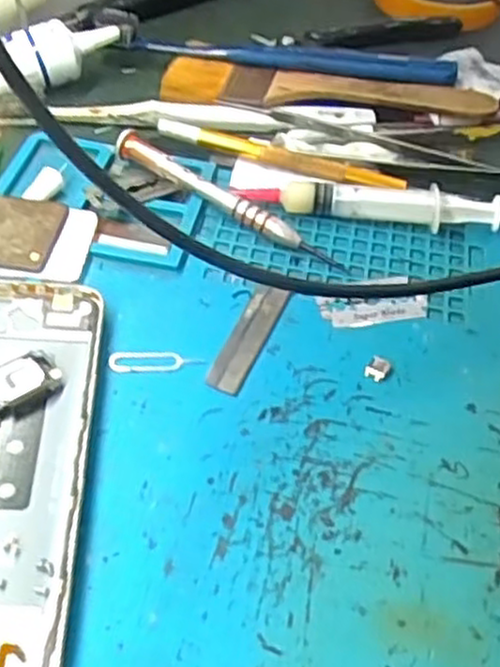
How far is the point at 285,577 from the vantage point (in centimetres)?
22.0

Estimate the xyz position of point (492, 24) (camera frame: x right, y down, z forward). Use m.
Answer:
(0.141, -0.179, 0.428)

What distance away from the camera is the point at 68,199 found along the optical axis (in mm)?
323

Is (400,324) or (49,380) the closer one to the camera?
(49,380)

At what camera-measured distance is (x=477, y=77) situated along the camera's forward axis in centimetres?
38.9

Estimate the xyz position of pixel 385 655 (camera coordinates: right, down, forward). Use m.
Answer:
(0.036, 0.086, 0.207)

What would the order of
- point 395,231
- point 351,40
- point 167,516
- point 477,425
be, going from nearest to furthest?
point 167,516, point 477,425, point 395,231, point 351,40

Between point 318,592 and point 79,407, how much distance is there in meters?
0.095

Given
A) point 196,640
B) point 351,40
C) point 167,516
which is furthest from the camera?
point 351,40

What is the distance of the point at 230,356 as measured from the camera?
0.269m

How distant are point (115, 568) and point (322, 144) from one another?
0.218 meters

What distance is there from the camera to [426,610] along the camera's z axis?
215 mm

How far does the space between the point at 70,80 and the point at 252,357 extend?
0.188m

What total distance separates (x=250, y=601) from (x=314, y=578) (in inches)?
0.78

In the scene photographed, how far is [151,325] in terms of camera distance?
277mm

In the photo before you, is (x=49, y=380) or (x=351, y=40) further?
(x=351, y=40)

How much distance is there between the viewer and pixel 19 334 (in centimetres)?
26.3

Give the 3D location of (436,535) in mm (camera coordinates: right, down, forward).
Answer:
(56, 61, 231)

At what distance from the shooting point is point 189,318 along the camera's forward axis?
0.281 metres

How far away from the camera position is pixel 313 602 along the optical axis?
0.215m

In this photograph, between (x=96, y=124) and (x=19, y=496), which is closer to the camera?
(x=19, y=496)

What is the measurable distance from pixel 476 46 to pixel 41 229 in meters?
0.269

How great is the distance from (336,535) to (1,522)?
99 millimetres
